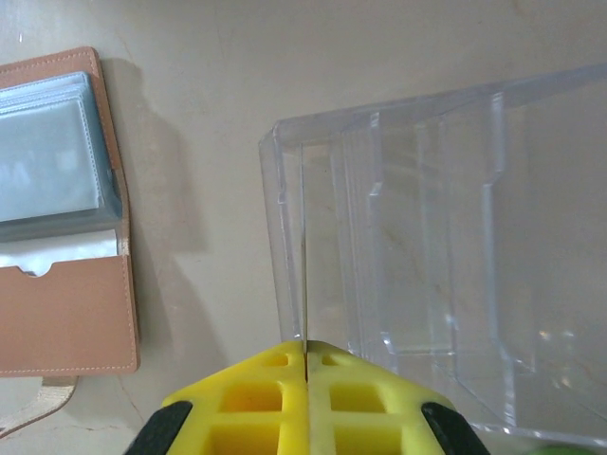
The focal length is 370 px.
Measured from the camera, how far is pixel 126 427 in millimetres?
205

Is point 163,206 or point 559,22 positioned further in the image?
point 163,206

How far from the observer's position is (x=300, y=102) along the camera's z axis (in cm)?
16.4

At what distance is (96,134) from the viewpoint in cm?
17.4

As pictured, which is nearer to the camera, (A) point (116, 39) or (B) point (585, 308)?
(B) point (585, 308)

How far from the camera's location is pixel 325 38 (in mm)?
158

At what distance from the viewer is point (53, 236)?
18.6 cm

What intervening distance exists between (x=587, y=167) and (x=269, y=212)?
133 millimetres

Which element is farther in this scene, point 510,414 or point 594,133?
point 510,414

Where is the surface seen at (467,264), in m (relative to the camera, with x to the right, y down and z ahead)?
(0.072, 0.016, 0.161)

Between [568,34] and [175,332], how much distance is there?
217mm

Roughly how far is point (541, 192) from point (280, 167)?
0.110 metres

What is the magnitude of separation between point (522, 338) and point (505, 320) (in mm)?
11

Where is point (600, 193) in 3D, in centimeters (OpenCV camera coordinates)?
(12.0, -1.4, 14.8)

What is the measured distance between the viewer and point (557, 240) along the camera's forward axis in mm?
153

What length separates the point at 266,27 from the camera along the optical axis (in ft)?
0.532

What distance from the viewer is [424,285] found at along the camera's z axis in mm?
165

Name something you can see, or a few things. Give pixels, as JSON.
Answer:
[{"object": "clear box", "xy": [418, 218]}]
